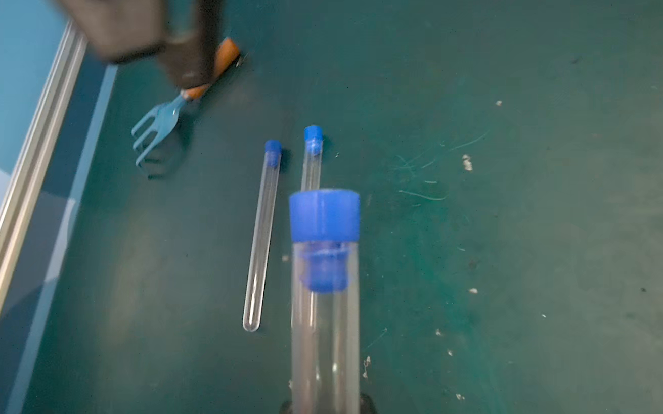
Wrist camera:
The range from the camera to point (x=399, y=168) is 25 cm.
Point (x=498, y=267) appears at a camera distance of 20 cm.
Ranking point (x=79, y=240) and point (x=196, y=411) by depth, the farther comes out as point (x=79, y=240).
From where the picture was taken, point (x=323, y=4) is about 35 cm away.
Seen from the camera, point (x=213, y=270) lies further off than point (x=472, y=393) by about 13 cm.
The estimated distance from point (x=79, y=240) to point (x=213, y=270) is 29 cm.
